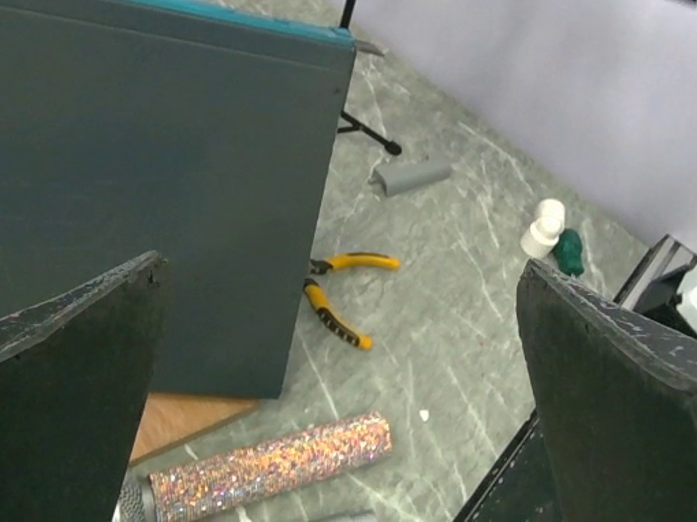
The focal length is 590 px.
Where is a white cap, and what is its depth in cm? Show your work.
Pixel: (540, 238)
Endpoints: (528, 253), (555, 219)
Apparent size = √((555 - 528)² + (253 - 219)²) = 43 px
Actual size ≈ 5.2 cm
Depth = focal length · actual size / apparent size = 590 · 5.2 / 43 = 71.3 cm
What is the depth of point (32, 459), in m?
0.087
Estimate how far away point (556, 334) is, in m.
0.117
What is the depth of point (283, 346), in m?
0.467
